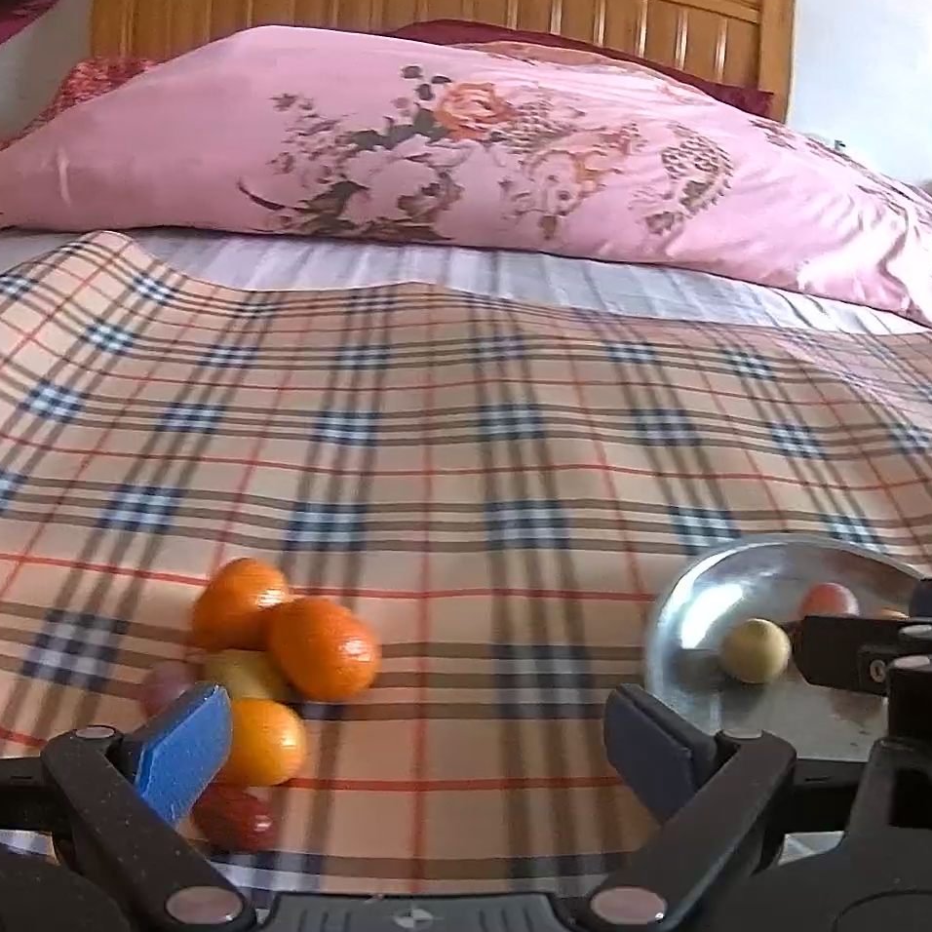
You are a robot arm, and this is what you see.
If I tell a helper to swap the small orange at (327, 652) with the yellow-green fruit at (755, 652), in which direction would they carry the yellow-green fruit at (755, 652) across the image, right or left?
left
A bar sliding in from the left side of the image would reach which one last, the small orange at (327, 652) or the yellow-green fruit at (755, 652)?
the yellow-green fruit
